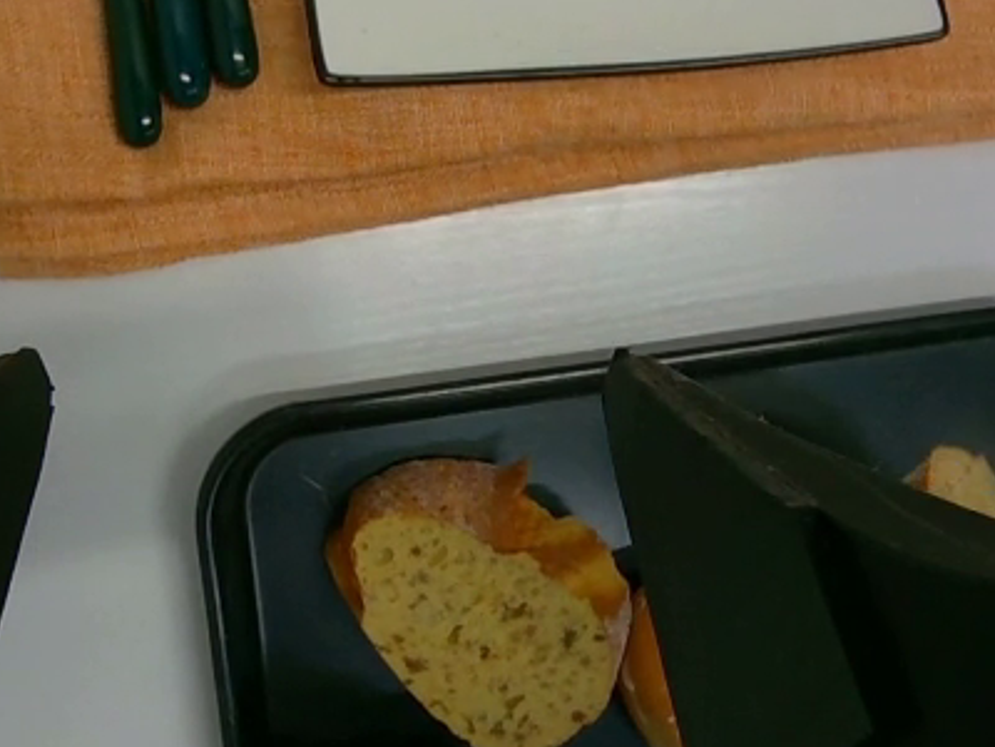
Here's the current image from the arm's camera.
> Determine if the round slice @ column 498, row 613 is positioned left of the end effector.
no
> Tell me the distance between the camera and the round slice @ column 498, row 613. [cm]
31.8 cm
